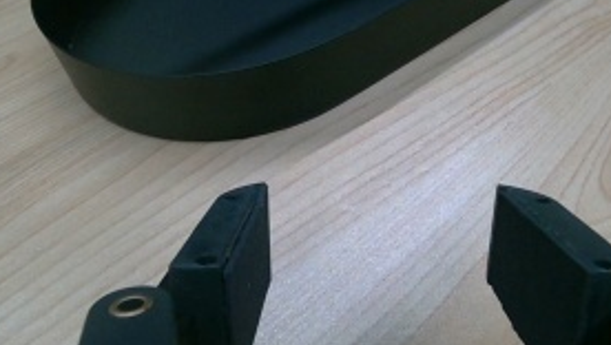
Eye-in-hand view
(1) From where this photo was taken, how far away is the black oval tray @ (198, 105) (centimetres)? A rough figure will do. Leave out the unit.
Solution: 17
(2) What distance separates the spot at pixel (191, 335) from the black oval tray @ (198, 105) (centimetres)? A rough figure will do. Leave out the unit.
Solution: 11
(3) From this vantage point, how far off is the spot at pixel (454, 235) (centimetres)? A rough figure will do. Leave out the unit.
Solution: 15
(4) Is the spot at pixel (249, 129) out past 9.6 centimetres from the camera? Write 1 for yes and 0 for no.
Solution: 1
